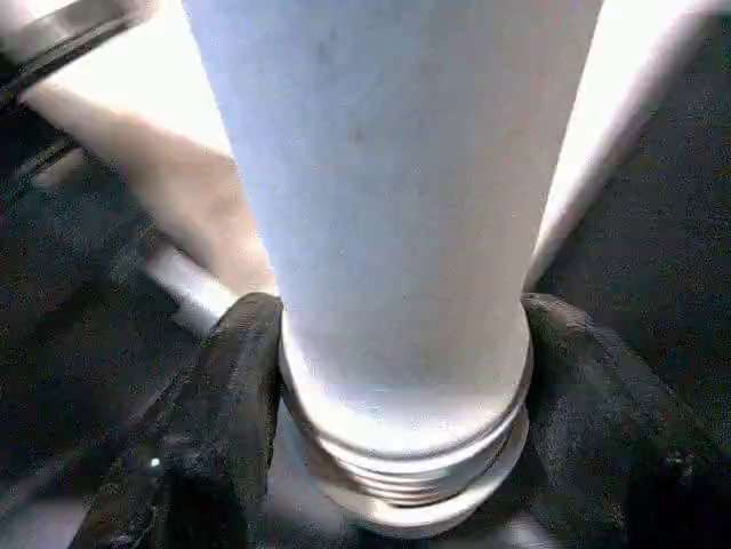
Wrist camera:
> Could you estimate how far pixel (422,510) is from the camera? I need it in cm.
9.2 cm
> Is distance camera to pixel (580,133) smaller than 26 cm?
yep
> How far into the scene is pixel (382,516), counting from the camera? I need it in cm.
9.3 cm
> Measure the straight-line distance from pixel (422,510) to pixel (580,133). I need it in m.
0.144 m
